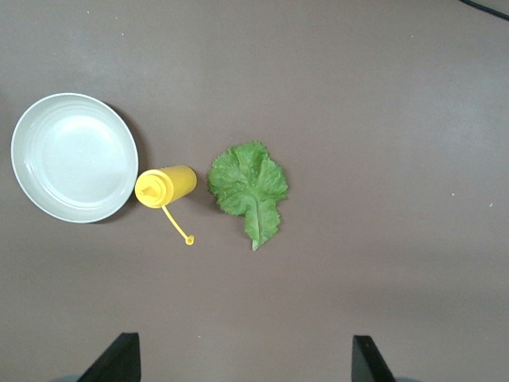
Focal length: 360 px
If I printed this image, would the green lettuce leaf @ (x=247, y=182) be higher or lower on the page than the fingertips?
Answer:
The green lettuce leaf @ (x=247, y=182) is higher in the image.
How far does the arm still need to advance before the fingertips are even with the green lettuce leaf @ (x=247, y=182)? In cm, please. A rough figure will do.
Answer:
Along where the gripper points, the separation between its tips and the green lettuce leaf @ (x=247, y=182) is 41 centimetres.
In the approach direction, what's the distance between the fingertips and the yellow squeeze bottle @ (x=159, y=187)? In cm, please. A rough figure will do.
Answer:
To be level with the yellow squeeze bottle @ (x=159, y=187), the gripper must still advance 28 centimetres.
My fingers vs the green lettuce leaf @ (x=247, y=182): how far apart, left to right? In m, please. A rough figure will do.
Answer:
Lining my fingers up with the green lettuce leaf @ (x=247, y=182) takes a sideways move of 0.03 metres to the left.
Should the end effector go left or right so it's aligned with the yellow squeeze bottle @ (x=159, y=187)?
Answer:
The lateral correction needed for the yellow squeeze bottle @ (x=159, y=187) is to the left.
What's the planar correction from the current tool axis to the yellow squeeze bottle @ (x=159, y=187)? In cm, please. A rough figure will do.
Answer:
To line the gripper up with the yellow squeeze bottle @ (x=159, y=187) in its own frame, it should move 12 centimetres to the left and 6 centimetres up.
